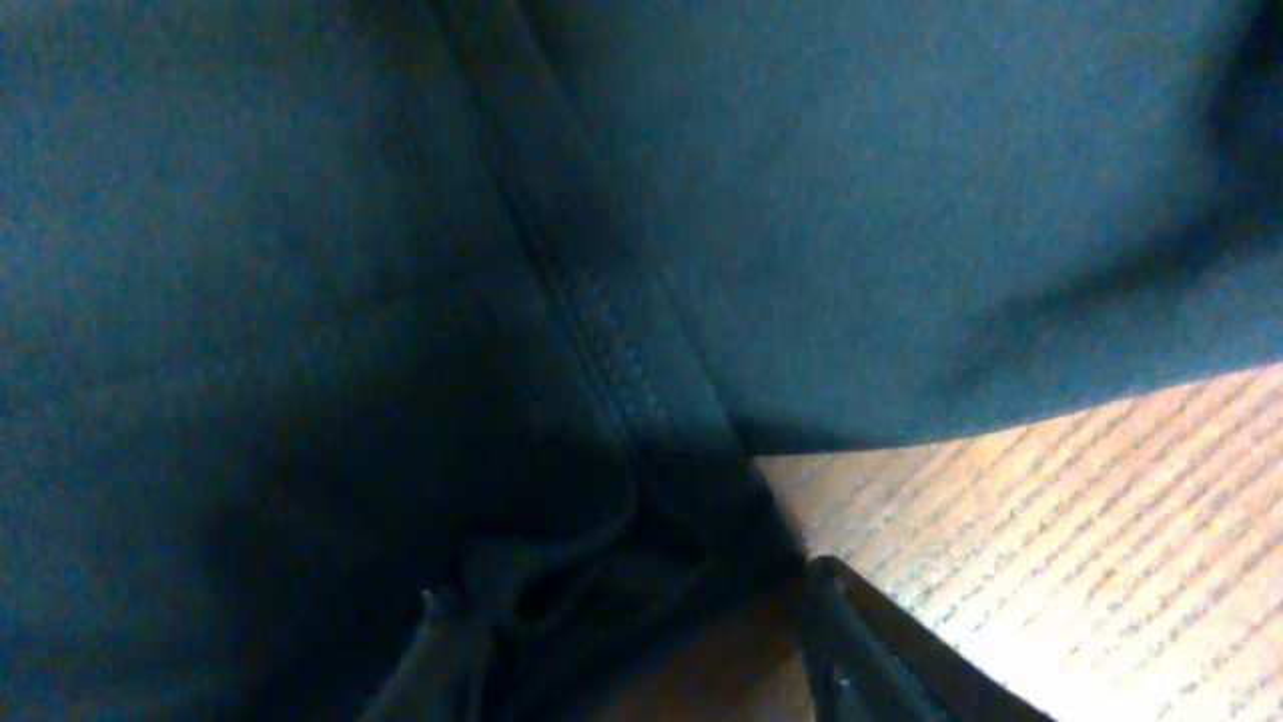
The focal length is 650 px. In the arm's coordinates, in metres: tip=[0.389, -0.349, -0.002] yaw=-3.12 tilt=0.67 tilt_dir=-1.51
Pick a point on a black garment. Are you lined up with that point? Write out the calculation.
Black garment: at (466, 261)
Where the gripper would land if lowered straight down: (640, 592)
Gap right in the picture: about -0.025 m
Gap up in the picture: about 0.046 m
Picture right, in the arm's axes = (cos(yaw), sin(yaw)) = (cos(-3.12), sin(-3.12)) = (-1.000, -0.022)
Picture up, in the arm's axes = (-sin(yaw), cos(yaw)) = (0.022, -1.000)
Move = gap right * picture right + gap up * picture up = -0.025 * (-1.000, -0.022) + 0.046 * (0.022, -1.000) = (0.026, -0.045) m
New position = tip + move = (0.389, -0.349) + (0.026, -0.045) = (0.415, -0.394) m
Length of the move = sqrt(0.026^2 + (-0.045)^2) = 0.052 m
Lined up (within 0.02 m)? 0.052 >= 0.02, so no
